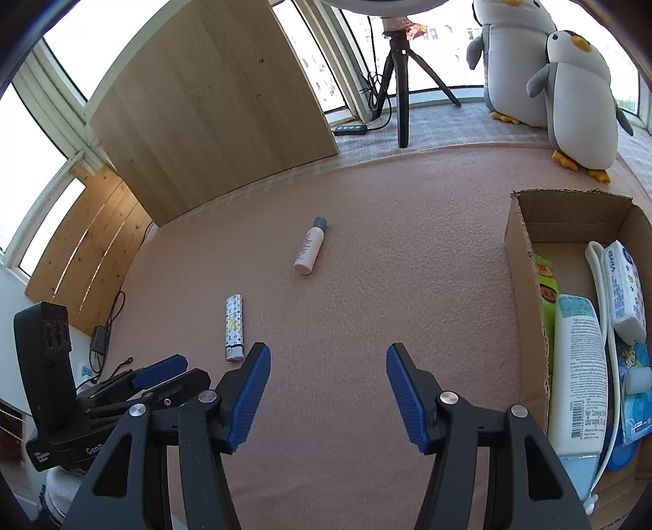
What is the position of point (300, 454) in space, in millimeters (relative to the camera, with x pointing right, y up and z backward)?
(-22, -143, -174)

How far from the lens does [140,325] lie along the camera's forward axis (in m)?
0.371

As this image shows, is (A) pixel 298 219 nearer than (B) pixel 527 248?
No

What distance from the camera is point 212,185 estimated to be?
0.455 metres

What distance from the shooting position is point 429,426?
0.064m

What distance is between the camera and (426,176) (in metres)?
0.274

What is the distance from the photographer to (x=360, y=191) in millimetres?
305

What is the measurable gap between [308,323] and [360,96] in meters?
0.396

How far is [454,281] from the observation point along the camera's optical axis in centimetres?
20.0

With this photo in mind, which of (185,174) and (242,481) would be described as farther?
(185,174)

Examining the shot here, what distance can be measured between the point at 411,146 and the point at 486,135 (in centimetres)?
12.6

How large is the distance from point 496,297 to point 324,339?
15.5 centimetres

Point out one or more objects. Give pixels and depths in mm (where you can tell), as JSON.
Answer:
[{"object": "cardboard box", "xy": [520, 241], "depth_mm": 139}, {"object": "small pale bottle", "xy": [310, 247], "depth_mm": 266}, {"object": "tripod", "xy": [401, 82], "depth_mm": 265}, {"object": "lotion bottle", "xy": [579, 375]}, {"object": "wooden board", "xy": [212, 102], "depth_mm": 315}, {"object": "white patterned lighter", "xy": [234, 328], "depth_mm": 260}]

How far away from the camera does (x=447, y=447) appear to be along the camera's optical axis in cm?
5.2

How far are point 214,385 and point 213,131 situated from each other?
41.1 cm

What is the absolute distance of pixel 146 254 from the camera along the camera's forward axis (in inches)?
20.56

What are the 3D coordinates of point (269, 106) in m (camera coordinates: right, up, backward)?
(-0.092, 0.281, -0.321)

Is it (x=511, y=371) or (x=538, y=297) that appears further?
(x=511, y=371)
